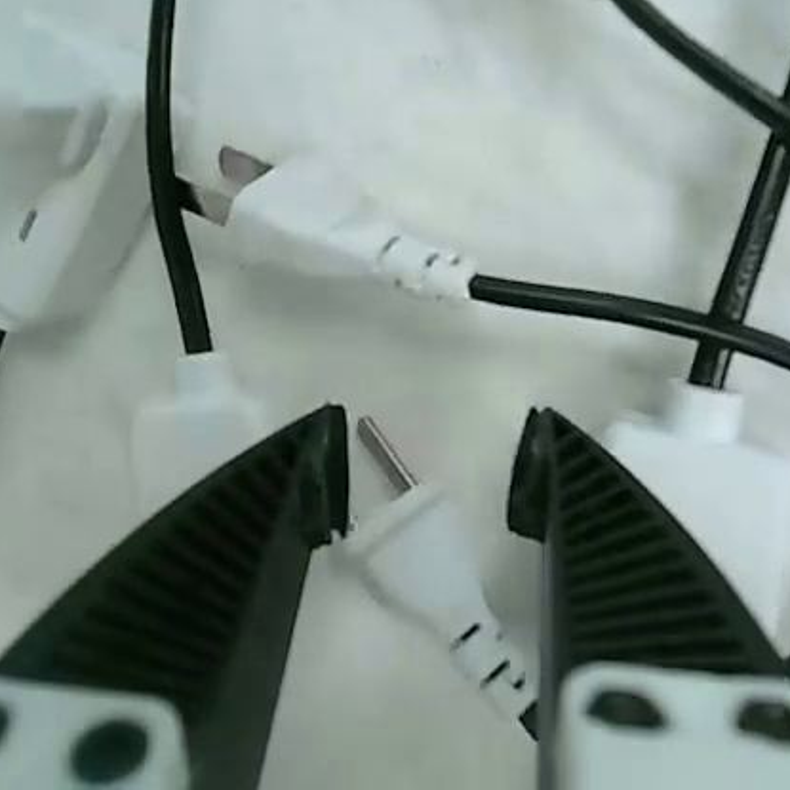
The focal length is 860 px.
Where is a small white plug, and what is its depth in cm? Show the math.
Location: (200, 429)
Edge pixels: (133, 458), (241, 386)
Span in the image = √((241 − 133)² + (458 − 386)²) = 130 px
Actual span ≈ 2.2 cm
Depth = focal length × actual span / span in the image = 860 × 2.2 / 130 = 14.6 cm
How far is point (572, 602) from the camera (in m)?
0.092
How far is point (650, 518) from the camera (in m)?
0.105
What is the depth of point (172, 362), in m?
0.167
